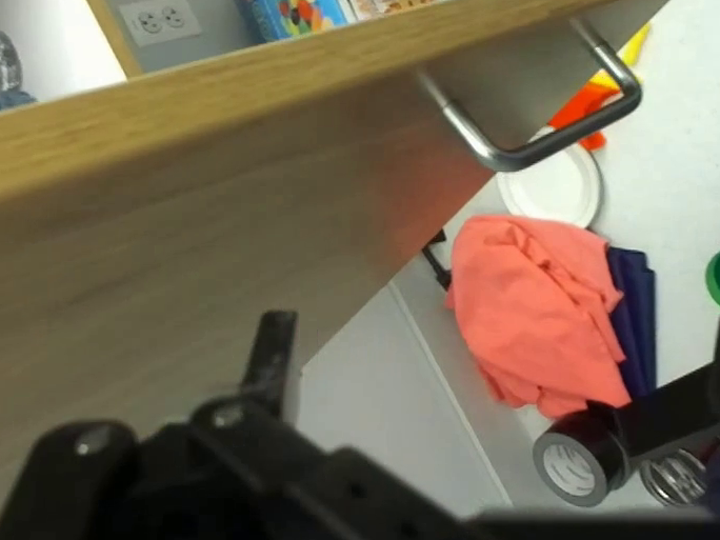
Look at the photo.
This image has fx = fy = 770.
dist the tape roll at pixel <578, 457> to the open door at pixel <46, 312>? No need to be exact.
The distance separating the tape roll at pixel <578, 457> and the open door at pixel <46, 312> is roughly 989 mm.

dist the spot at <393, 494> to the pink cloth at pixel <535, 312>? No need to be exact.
The distance separating the spot at <393, 494> and the pink cloth at pixel <535, 312> is roughly 1002 mm.

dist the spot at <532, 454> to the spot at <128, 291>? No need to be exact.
The distance separating the spot at <532, 454> and the spot at <128, 291> is roughly 1126 mm.

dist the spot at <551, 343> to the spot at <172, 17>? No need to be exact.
The distance separating the spot at <551, 343> and the spot at <172, 17> is roughly 714 mm.

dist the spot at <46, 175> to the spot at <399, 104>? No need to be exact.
The distance separating the spot at <46, 175> and the spot at <399, 104> is roughly 119 mm.

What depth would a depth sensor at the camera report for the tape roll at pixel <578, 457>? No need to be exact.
The camera sees the tape roll at pixel <578, 457> at a depth of 1076 mm.

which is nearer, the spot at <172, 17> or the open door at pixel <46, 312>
Of the spot at <172, 17> and the open door at pixel <46, 312>, the camera is closer to the open door at pixel <46, 312>.

